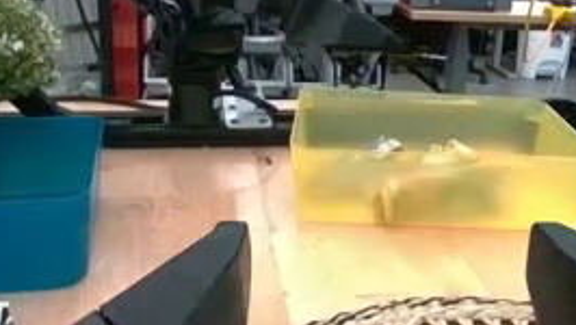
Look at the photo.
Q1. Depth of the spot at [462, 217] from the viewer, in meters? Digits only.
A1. 0.567

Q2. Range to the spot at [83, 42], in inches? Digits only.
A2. 108.5

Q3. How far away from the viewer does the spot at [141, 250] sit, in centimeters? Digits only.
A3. 52.6

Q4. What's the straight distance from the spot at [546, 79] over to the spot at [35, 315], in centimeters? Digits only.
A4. 401.5

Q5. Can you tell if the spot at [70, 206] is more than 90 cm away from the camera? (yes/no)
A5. No.

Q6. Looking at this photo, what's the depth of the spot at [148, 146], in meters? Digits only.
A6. 0.738

